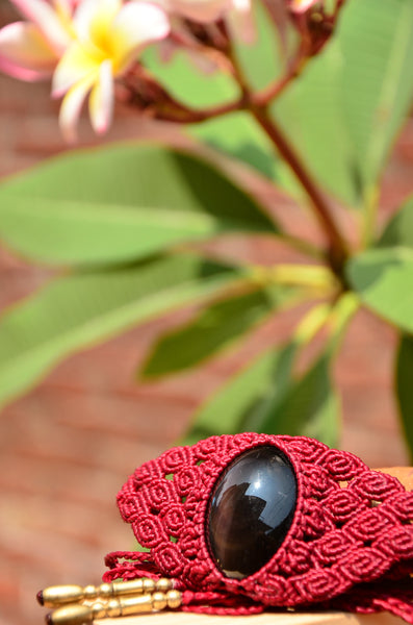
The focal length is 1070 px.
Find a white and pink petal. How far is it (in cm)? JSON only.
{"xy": [102, 99], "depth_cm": 56.8}
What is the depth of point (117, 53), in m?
0.58
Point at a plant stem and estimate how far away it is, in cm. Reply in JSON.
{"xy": [308, 186], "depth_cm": 67.2}
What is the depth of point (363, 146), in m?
0.74
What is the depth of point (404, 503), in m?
0.43
